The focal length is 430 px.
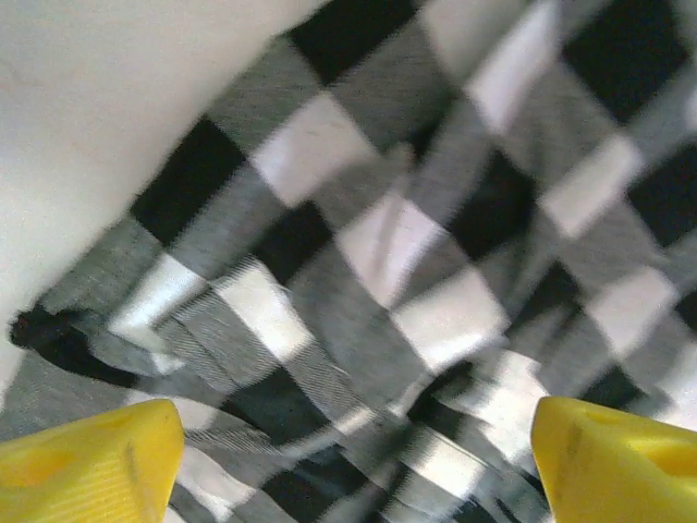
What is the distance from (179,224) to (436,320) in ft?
0.338

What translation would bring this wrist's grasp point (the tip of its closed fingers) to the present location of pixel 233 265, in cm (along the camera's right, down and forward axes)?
(-4.1, -3.3, 5.4)

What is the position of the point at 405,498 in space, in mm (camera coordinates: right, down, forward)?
(26, 110, 197)

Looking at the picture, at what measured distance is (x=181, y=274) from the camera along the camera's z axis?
0.141m

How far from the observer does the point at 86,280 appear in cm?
13.6

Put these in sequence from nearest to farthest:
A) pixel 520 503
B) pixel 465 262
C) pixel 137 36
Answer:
pixel 137 36
pixel 465 262
pixel 520 503

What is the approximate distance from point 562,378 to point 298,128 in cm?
16.6

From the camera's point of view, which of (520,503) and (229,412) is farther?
(520,503)

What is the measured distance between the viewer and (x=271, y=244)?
0.493ft

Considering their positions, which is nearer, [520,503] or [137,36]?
[137,36]

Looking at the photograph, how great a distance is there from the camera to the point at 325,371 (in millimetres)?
171

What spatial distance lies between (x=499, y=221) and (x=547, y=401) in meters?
0.091

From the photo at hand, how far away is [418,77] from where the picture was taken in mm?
154

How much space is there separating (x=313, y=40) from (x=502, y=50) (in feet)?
0.219

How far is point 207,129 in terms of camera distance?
0.141 metres

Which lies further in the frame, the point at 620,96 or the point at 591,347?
the point at 591,347

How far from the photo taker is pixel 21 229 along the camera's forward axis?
14.2 cm

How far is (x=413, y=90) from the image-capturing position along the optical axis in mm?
154

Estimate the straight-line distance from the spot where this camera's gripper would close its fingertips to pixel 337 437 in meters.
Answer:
0.099

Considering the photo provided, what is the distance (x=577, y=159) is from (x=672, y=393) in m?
0.150

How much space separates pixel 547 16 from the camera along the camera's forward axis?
0.150 meters

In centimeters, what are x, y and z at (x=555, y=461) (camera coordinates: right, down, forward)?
(4.1, 4.0, 8.4)

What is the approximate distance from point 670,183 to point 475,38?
10.2 cm

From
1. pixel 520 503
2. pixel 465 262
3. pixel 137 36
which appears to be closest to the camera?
pixel 137 36

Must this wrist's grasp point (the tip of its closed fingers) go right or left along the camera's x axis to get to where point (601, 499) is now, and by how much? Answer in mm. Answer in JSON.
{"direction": "right", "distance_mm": 40}

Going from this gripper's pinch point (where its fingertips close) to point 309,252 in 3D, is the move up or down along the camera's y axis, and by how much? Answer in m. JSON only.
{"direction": "up", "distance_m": 0.038}

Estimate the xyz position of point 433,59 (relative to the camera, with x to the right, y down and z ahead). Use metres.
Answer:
(0.030, -0.072, 0.153)
